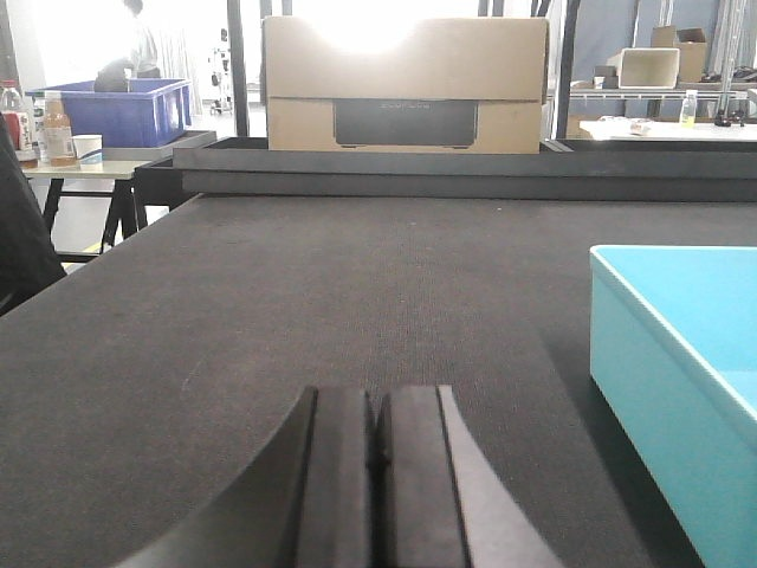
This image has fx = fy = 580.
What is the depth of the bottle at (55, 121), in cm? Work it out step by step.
Physical span ≈ 19.1 cm
Opposite edges: (51, 92), (63, 165)
Span in pixels = √((63 − 51)² + (165 − 92)²) = 74 px
Depth = focal length × physical span / span in pixels = 580 × 19.1 / 74 = 149.7 cm
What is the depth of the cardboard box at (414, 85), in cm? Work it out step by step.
Physical span ≈ 45.7 cm
Opposite edges: (266, 84), (544, 86)
Span in pixels = √((544 − 266)² + (86 − 84)²) = 278 px
Depth = focal length × physical span / span in pixels = 580 × 45.7 / 278 = 95.3 cm
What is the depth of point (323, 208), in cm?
91.7
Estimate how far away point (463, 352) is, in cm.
48.3
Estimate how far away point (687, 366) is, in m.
0.281
